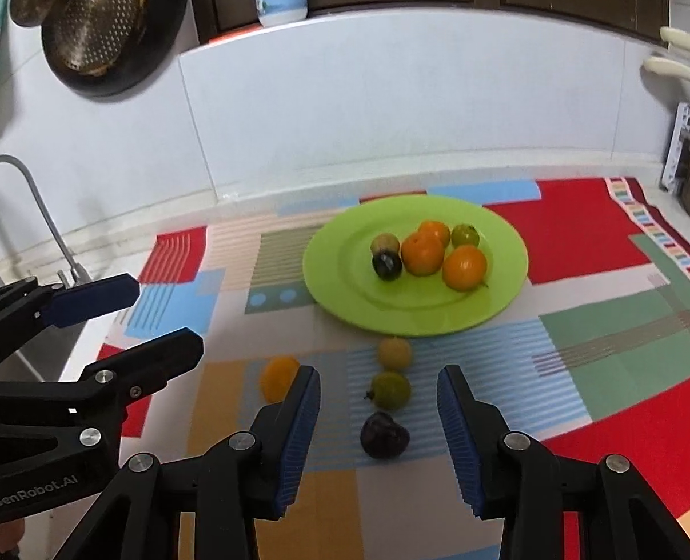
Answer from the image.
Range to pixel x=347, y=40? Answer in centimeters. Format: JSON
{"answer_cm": 32.6}

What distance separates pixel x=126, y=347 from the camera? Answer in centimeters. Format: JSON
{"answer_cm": 31.0}

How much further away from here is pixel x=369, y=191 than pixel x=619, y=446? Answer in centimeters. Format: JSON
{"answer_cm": 26.8}

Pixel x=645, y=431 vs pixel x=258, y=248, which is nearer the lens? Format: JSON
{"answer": "pixel x=645, y=431"}

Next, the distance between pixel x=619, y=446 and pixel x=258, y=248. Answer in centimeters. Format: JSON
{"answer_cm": 41.4}

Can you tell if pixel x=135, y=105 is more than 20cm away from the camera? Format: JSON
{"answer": true}

